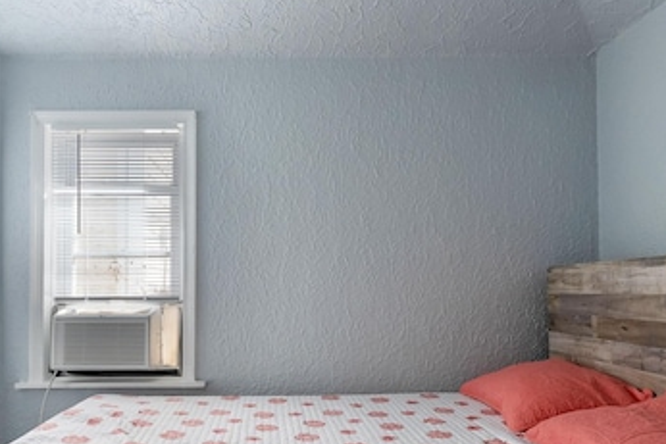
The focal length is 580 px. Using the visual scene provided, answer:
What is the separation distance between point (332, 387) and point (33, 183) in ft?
5.39

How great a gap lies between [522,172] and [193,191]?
1486mm

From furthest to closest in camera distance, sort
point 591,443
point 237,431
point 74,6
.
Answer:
1. point 74,6
2. point 237,431
3. point 591,443

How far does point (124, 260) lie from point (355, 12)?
1490 mm

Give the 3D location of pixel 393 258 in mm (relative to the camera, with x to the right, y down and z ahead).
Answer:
(266, 172, 2622)

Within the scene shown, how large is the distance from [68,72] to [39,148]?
0.37m

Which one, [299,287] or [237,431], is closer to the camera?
[237,431]

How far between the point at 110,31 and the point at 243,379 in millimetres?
1614

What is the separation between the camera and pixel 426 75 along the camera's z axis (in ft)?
9.03

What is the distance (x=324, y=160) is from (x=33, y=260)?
4.56 ft

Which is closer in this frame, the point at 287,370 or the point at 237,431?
the point at 237,431

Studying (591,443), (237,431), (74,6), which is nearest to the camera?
(591,443)

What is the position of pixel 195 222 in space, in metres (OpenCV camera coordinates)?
(-0.62, 0.00, 2.57)

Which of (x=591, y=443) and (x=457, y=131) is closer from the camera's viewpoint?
(x=591, y=443)

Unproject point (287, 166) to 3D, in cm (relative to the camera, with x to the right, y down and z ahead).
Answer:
(-21, -24, 265)

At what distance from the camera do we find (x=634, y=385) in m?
2.03

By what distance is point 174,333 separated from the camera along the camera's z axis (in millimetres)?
2596

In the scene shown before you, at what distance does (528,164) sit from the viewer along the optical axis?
2744 millimetres

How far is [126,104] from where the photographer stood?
2642mm

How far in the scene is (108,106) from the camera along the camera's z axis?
8.64 feet

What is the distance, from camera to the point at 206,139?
264 centimetres

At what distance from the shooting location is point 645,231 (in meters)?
2.42

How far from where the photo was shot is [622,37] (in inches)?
104
